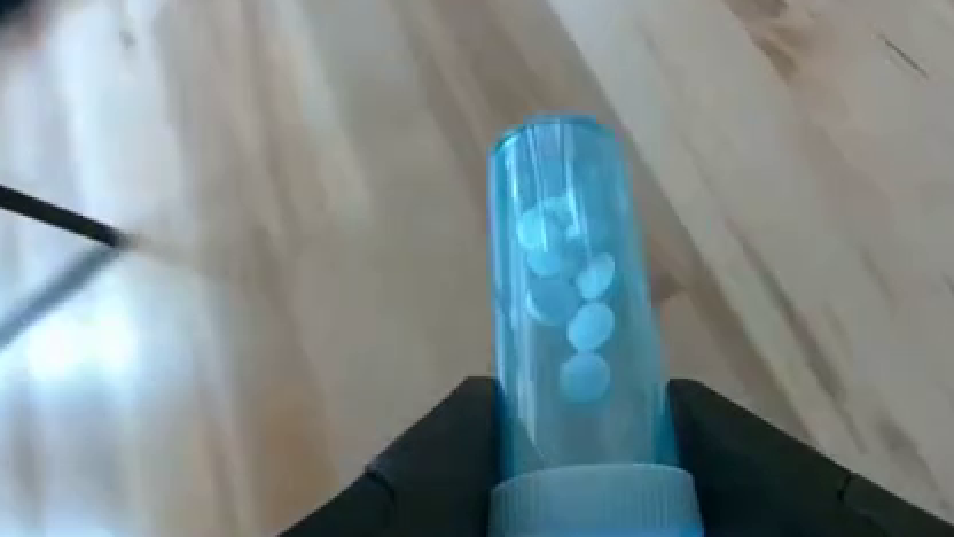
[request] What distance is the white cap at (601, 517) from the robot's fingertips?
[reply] The white cap at (601, 517) is 1.1 in away.
